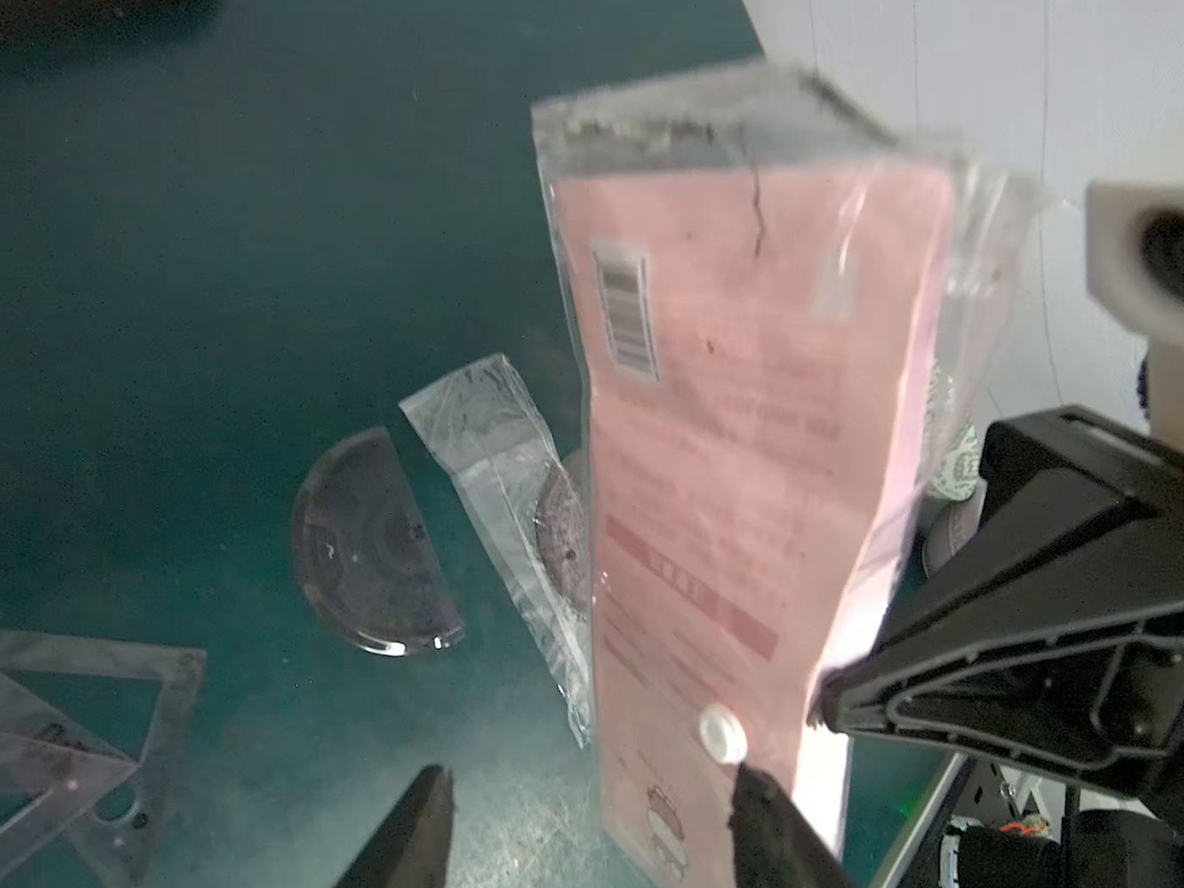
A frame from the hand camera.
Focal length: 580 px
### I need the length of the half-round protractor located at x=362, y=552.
3.4 inches

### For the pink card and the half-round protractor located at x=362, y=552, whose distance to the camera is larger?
the half-round protractor

